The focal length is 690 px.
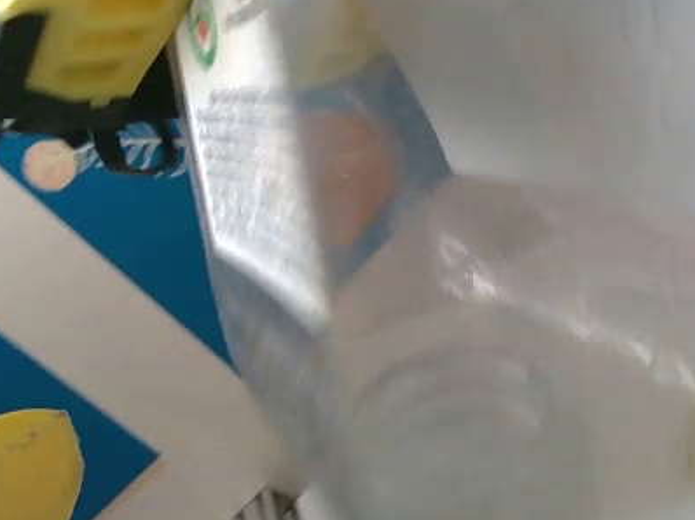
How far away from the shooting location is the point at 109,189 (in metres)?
0.70

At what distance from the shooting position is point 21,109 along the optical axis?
0.12 metres

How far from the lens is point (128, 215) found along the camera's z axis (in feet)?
2.33

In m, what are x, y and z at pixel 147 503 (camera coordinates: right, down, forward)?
(-0.225, 0.275, 0.824)

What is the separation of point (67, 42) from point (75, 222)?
24.99 inches

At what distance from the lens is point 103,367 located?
2.476 feet

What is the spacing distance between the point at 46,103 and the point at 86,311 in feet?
2.13

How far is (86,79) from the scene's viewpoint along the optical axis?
0.12 metres

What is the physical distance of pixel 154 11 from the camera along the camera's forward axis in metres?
0.10

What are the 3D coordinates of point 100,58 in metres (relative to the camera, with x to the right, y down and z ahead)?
(-0.039, -0.032, 0.110)

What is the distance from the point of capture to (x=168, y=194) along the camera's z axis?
0.71 metres

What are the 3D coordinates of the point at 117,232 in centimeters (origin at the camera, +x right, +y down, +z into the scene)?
(-23.0, -2.9, 71.2)

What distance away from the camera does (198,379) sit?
0.79m

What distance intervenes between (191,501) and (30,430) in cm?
80.5

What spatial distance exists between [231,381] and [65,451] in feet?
2.36

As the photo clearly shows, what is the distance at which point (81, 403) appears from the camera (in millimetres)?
761
